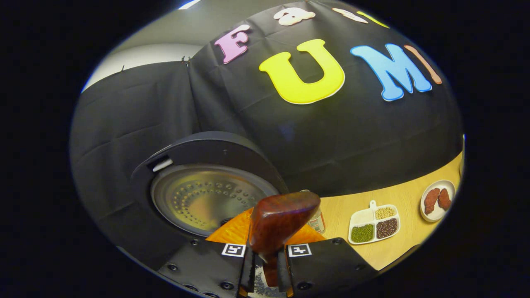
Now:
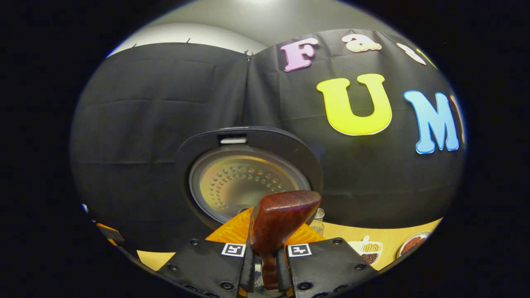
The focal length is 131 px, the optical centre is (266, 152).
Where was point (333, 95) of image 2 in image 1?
[278, 71]
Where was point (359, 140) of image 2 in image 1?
[319, 106]
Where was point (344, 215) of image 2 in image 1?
[338, 182]
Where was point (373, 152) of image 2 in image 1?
[340, 114]
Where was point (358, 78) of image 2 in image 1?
[298, 48]
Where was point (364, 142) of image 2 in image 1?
[326, 107]
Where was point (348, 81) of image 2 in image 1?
[289, 53]
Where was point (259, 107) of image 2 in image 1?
[211, 107]
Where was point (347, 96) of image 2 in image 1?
[292, 67]
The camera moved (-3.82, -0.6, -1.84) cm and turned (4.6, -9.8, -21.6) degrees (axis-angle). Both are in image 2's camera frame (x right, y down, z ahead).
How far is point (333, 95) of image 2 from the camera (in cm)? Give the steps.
In image 1: (278, 71)
Lens distortion: too large to triangulate
Depth ≈ 46.6 cm
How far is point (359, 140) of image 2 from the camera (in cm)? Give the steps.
In image 1: (319, 106)
Lens distortion: too large to triangulate
Depth ≈ 41.5 cm
